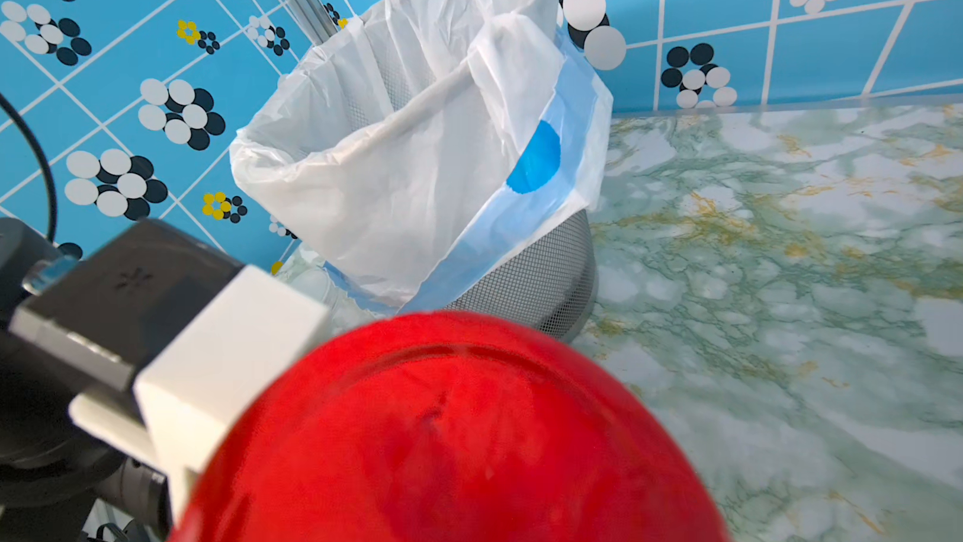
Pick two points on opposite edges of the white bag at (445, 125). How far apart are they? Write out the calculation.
Physical size ≈ 17.5 cm
Edge pixels: (293, 231), (568, 41)
Size in the image = √((568 - 293)² + (231 - 41)²) = 334 px
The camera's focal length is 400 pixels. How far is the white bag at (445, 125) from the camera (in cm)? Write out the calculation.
Distance from the camera = focal length · physical size / size in the image = 400 · 17.5 / 334 = 21.0 cm
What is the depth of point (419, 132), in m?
0.19
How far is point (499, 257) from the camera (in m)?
0.20
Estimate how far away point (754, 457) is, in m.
0.27
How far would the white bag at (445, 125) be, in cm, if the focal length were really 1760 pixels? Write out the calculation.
Distance from the camera = focal length · physical size / size in the image = 1760 · 17.5 / 334 = 92.2 cm
